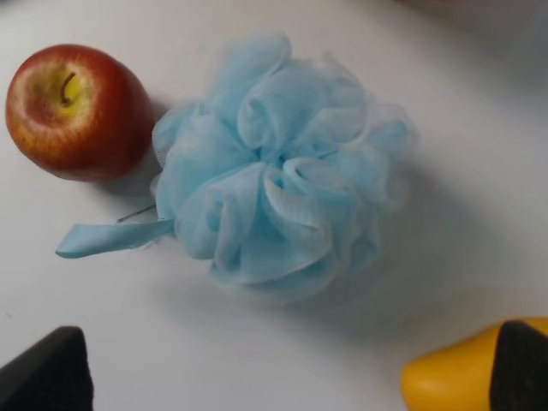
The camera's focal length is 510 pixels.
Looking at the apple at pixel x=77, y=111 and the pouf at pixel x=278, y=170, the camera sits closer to the pouf.
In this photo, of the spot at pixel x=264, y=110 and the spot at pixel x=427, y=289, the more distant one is the spot at pixel x=427, y=289.
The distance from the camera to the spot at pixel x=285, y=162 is 24.1 cm.
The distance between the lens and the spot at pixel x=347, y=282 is 33.6 cm.
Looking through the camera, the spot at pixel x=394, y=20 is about 34.8 cm away.
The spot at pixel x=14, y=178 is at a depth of 34.8 cm.
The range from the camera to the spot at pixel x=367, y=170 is 24.4 cm.
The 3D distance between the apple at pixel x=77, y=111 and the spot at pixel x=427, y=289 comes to 23.6 cm.
